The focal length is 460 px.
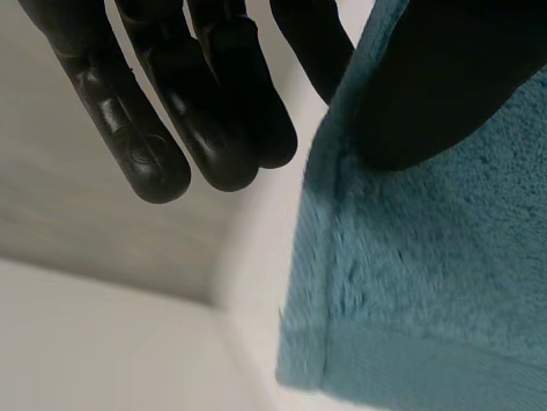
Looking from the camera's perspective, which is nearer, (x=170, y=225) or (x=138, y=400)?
(x=138, y=400)

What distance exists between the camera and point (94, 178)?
1.894 ft

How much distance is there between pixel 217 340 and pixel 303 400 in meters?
0.18

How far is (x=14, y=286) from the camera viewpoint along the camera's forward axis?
0.51 metres

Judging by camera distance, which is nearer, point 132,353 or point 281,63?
point 132,353

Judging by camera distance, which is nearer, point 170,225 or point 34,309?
point 34,309

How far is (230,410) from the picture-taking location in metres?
0.43

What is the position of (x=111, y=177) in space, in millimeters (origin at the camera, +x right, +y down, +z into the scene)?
(-208, -36, 584)

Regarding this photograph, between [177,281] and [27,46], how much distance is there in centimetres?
35.0

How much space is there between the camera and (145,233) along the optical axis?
61.6 centimetres

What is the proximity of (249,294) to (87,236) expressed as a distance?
22.4cm

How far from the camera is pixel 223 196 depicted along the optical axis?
0.64m

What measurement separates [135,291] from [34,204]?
169 mm

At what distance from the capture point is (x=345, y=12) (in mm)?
575

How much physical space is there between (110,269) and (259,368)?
9.87 inches

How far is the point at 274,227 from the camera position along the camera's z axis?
22.51 inches

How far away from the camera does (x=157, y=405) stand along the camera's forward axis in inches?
16.02

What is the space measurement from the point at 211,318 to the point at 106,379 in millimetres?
208

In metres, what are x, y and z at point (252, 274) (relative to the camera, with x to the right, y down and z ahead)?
(-0.027, 0.090, 0.591)

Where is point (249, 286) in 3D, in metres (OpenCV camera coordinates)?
(-0.031, 0.104, 0.588)

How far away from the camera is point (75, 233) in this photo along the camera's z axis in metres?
0.59
